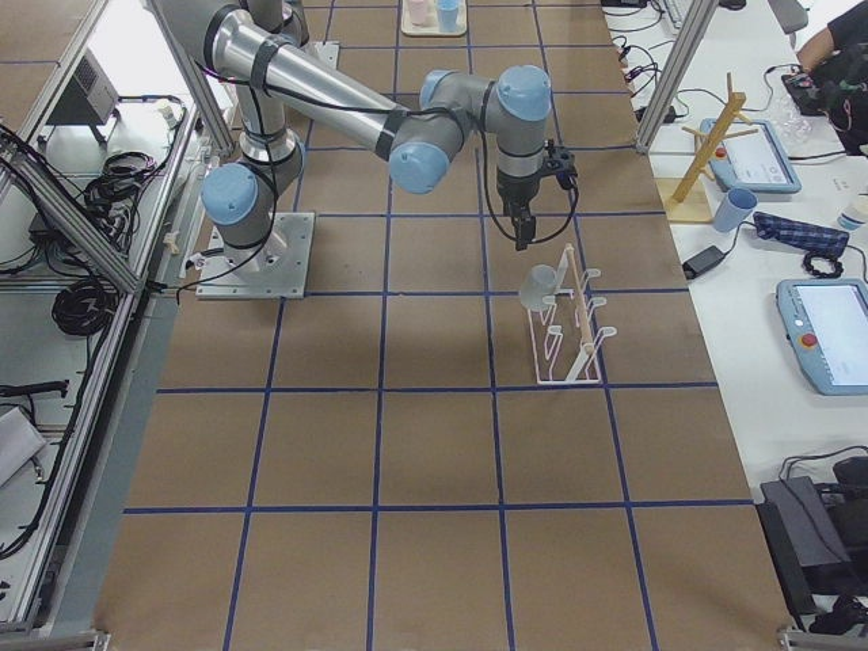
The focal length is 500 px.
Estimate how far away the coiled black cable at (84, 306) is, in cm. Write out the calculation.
Endpoints: (73, 333), (94, 280)
Actual size ≈ 21.3 cm
Size in the image = sqrt((94 - 73)^2 + (333 - 280)^2) = 57 px
Distance from the camera = focal length * actual size / size in the image = 500 * 21.3 / 57 = 186.8 cm
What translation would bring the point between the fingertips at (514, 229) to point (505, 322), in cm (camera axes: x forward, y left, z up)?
16.8, -0.6, -18.1
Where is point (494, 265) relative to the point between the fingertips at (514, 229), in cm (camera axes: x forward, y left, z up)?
24.4, 1.0, -4.3
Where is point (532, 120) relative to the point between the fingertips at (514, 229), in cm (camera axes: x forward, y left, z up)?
-25.8, 1.7, 11.2
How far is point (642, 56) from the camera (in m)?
1.739
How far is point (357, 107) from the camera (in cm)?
68.3
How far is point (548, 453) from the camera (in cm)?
99.1
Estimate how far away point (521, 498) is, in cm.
95.0
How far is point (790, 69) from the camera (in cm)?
169.8
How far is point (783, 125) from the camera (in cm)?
156.1
